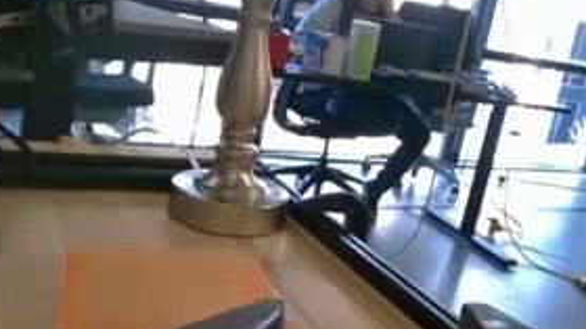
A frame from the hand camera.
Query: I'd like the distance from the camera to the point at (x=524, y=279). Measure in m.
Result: 3.05m
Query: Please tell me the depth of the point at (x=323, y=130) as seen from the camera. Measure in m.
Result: 3.03m
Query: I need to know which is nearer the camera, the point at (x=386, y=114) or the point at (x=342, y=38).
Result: the point at (x=342, y=38)
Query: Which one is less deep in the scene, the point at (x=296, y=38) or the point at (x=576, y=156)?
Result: the point at (x=296, y=38)
